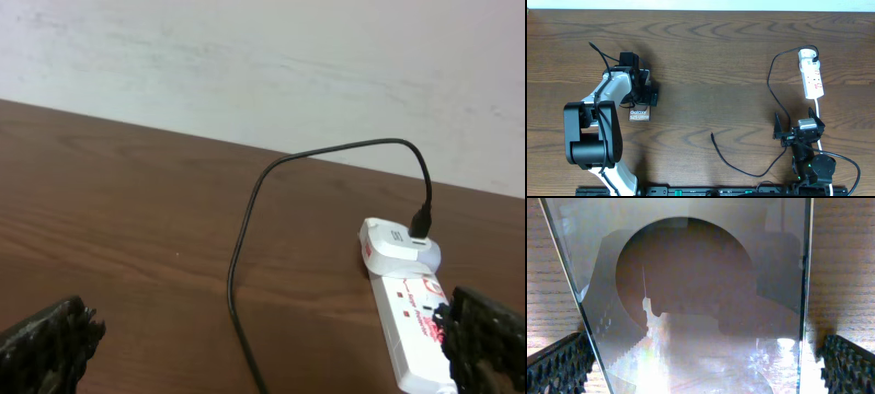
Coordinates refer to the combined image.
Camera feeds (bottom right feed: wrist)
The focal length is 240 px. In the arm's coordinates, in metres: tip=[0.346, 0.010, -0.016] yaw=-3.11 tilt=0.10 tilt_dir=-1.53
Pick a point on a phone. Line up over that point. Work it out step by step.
Phone: at (695, 242)
Spot straight below the gripper: (709, 346)
Error right in the picture ≈ -0.006 m
Error up in the picture ≈ 0.045 m
Picture right, in the arm's axes = (cos(yaw), sin(yaw)) = (cos(-3.11), sin(-3.11)) = (-1.000, -0.032)
Picture up, in the arm's axes = (-sin(yaw), cos(yaw)) = (0.032, -1.000)
Move = error right × picture right + error up × picture up = -0.006 × (-1.000, -0.032) + 0.045 × (0.032, -1.000) = (0.007, -0.045) m
New position = tip + move = (0.346, 0.010) + (0.007, -0.045) = (0.353, -0.035) m
Distance to move = √(0.007² + (-0.045)²) = 0.046 m
Lined up to begin with (within 0.02 m)? 0.046 ≥ 0.02, so no
